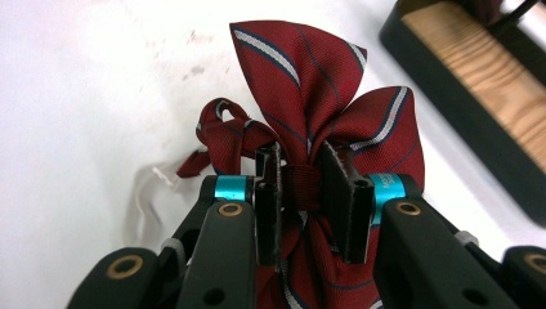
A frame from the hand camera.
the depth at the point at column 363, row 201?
7.4 cm
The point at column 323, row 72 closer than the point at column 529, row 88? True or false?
true
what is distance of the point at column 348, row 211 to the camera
7.6 cm
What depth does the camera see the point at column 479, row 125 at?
19.2 cm
